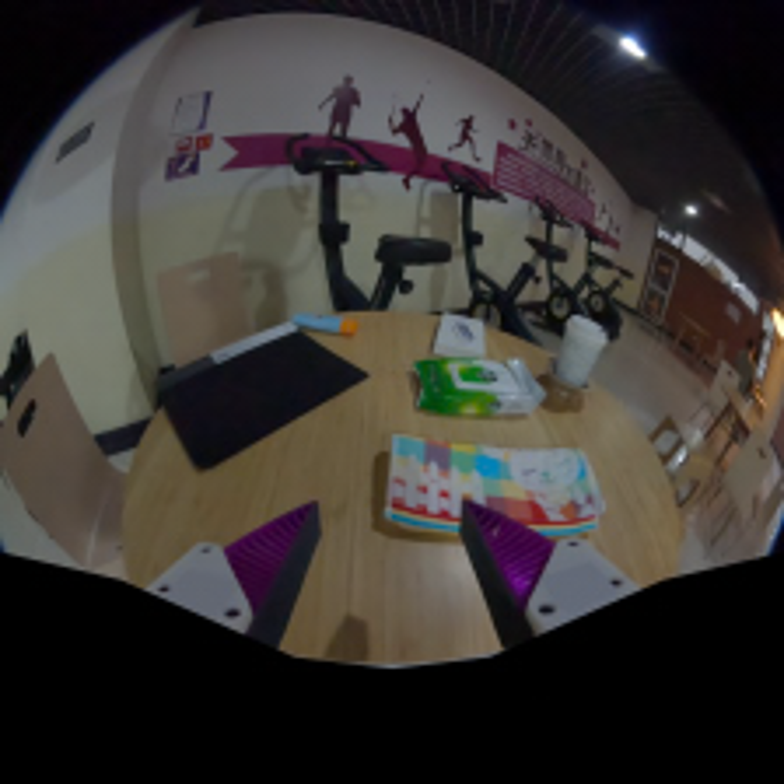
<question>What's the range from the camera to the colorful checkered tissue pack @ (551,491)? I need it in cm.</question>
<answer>34.0</answer>
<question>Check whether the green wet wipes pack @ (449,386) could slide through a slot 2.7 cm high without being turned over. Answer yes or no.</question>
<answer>no</answer>
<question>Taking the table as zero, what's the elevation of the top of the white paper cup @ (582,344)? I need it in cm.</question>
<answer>15.6</answer>
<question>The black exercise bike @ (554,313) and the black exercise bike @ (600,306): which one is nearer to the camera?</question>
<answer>black exercise bike @ (554,313)</answer>
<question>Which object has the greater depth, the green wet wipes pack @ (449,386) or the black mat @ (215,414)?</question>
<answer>green wet wipes pack</answer>
